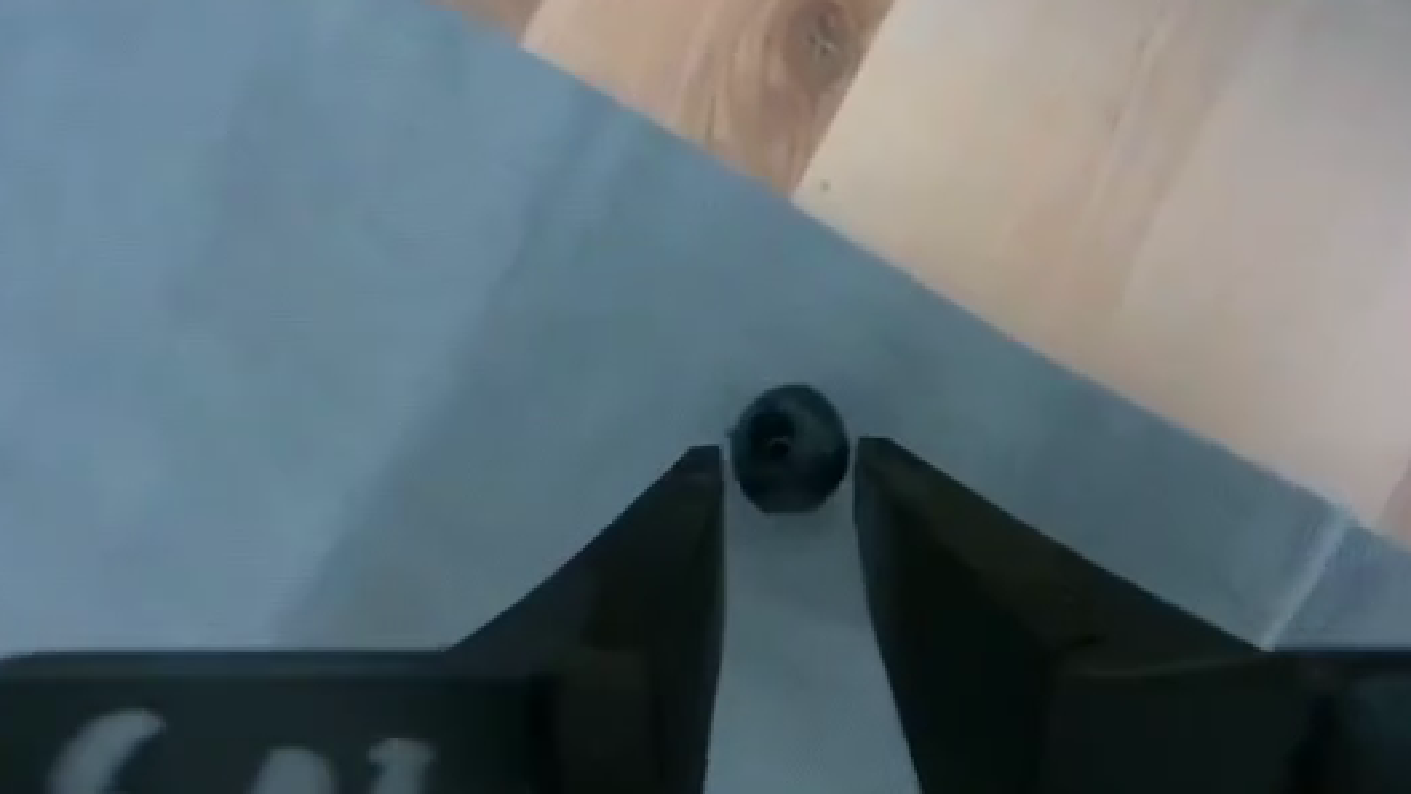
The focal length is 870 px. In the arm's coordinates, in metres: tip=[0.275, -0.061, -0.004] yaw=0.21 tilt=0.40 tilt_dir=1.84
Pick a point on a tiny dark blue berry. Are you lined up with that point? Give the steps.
Tiny dark blue berry: pixel (781, 442)
Going straight down, the gripper lands at: (785, 478)
Gap right in the picture ~ 0.000 m
Gap up in the picture ~ 0.004 m
Picture right, in the arm's axes = (cos(yaw), sin(yaw)) = (cos(0.21), sin(0.21)) = (0.978, 0.208)
Picture up, in the arm's axes = (-sin(yaw), cos(yaw)) = (-0.208, 0.978)
Move = gap right * picture right + gap up * picture up = 0.000 * (0.978, 0.208) + 0.004 * (-0.208, 0.978) = (-0.001, 0.004) m
Goal = tip + move = (0.275, -0.061) + (-0.001, 0.004) = (0.274, -0.057) m
Distance to move = sqrt((-0.001)**2 + 0.004**2) = 0.004 m
Lined up (within 0.02 m)? 0.004 < 0.02, so yes
